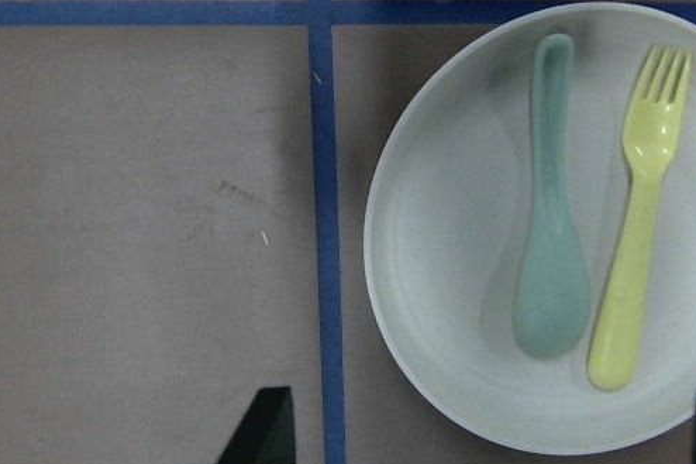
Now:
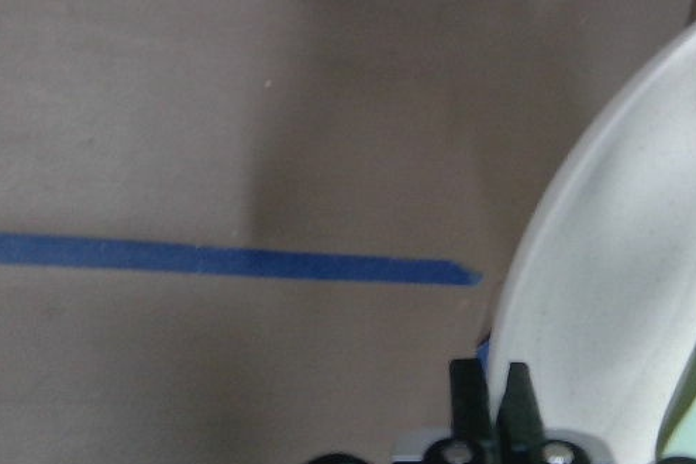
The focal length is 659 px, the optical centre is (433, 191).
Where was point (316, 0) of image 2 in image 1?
out of view
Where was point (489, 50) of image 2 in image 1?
out of view
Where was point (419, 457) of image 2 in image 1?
on the gripper
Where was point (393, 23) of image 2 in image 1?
out of view
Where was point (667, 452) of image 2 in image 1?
out of view
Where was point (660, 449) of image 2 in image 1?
out of view
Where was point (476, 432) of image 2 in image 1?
on the gripper
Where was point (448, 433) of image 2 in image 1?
on the gripper
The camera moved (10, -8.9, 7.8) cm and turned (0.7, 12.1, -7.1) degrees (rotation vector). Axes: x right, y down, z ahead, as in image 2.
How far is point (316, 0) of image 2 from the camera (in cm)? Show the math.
Match in image 1: out of view, so can't triangulate
Depth by eye ≈ 22.1 cm
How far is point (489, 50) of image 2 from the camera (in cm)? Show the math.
Match in image 1: out of view, so can't triangulate
Depth by eye ≈ 24.5 cm
